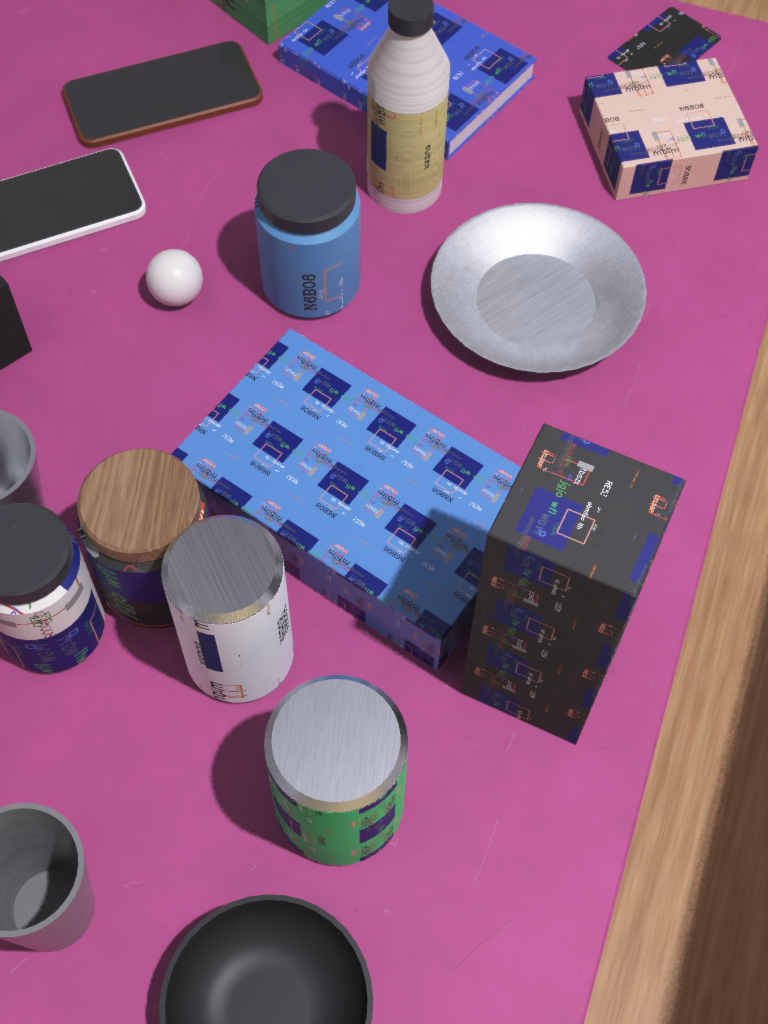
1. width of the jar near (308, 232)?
6.9 cm
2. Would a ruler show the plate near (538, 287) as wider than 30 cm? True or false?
false
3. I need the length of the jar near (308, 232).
11.6 cm
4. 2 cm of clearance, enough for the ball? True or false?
false
